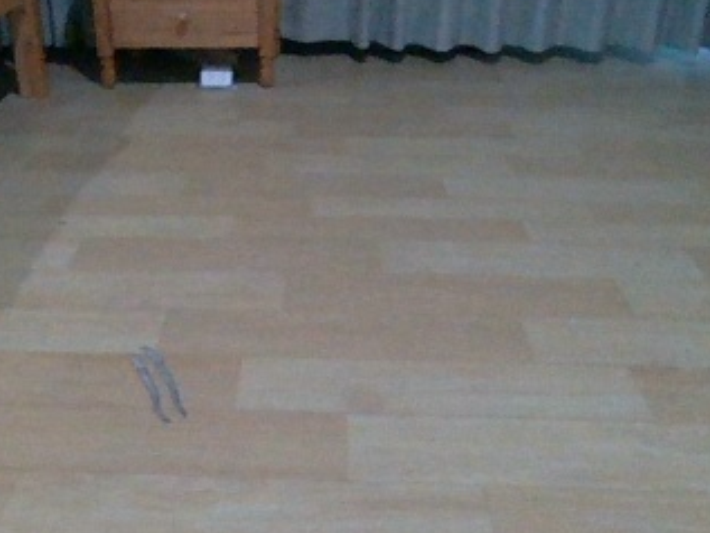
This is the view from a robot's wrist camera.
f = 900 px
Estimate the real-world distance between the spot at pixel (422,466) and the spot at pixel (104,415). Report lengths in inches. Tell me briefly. Estimated: 14.9 inches.
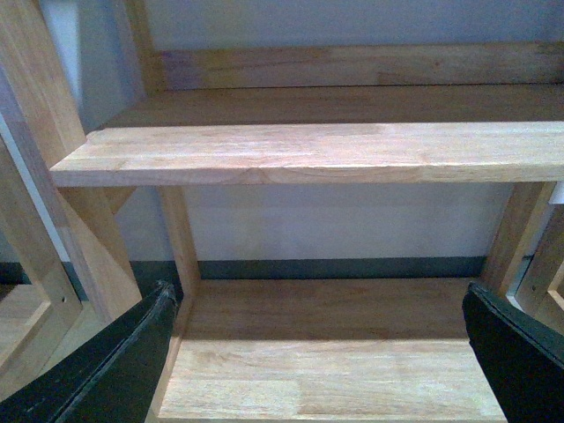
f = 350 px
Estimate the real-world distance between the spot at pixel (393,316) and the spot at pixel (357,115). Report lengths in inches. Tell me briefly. Estimated: 17.6 inches.
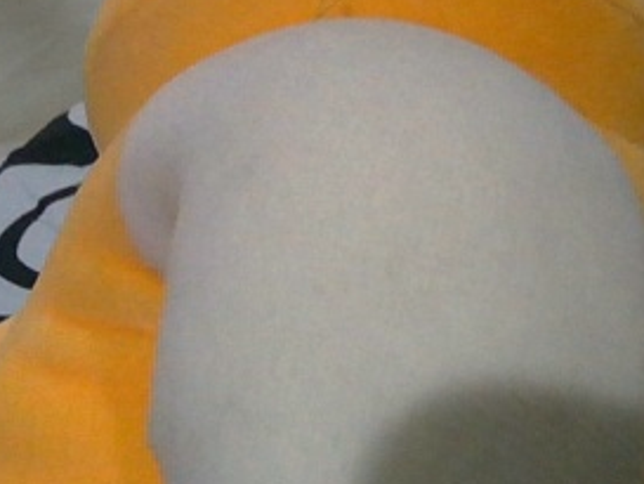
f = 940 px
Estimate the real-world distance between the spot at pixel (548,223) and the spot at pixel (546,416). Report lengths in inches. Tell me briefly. Estimated: 0.8 inches.
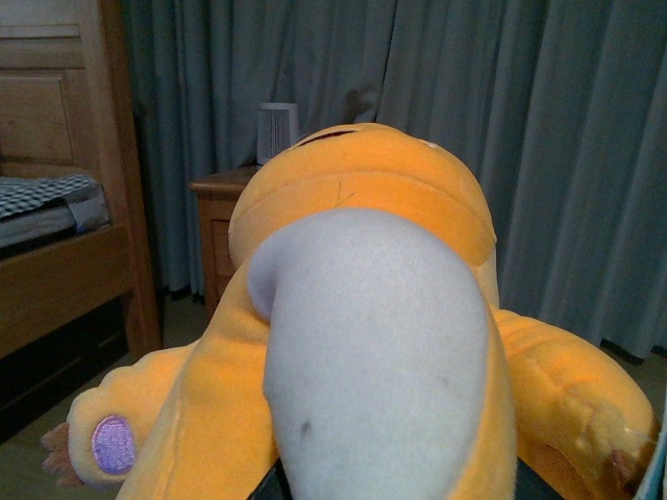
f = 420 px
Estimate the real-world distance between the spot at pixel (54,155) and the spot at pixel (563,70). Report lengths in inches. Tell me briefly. Estimated: 51.5 inches.
